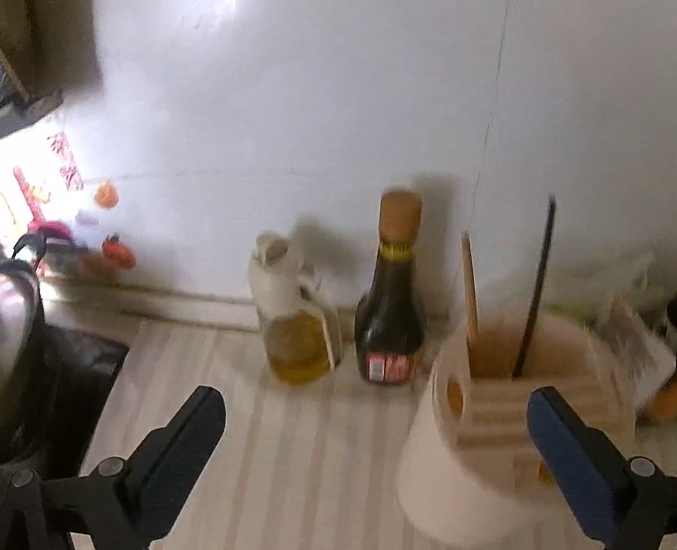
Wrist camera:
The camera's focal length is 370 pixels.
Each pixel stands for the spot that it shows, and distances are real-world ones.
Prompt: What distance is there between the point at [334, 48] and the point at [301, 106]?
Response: 0.057 meters

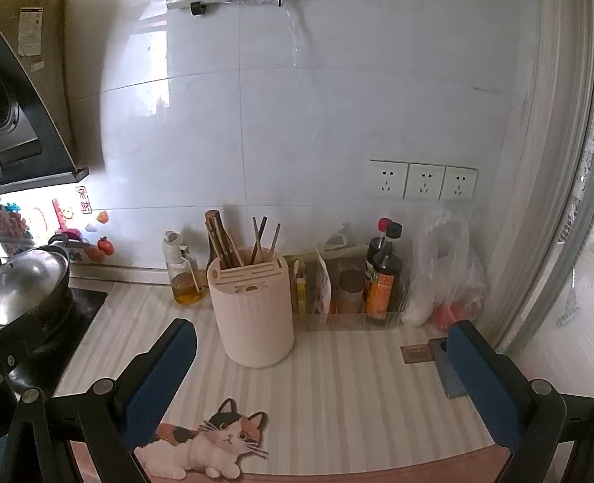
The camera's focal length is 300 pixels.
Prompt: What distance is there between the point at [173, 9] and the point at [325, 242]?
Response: 0.616 meters

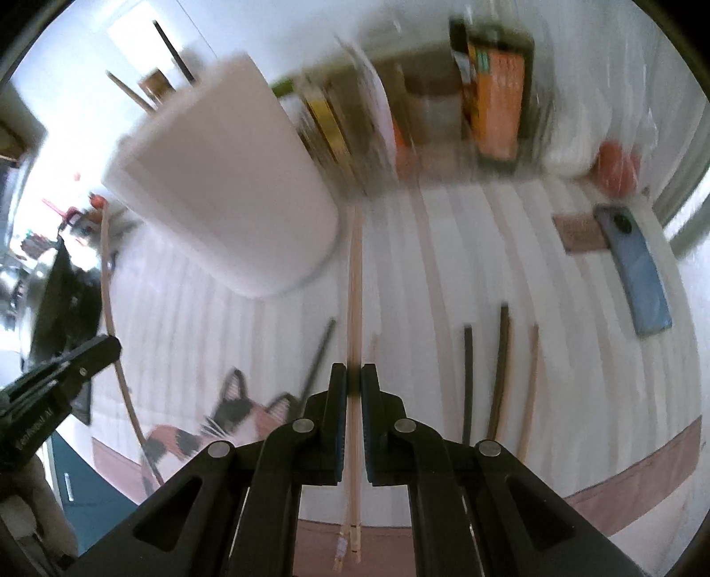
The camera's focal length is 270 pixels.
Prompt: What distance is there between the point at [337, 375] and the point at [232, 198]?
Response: 0.132 meters

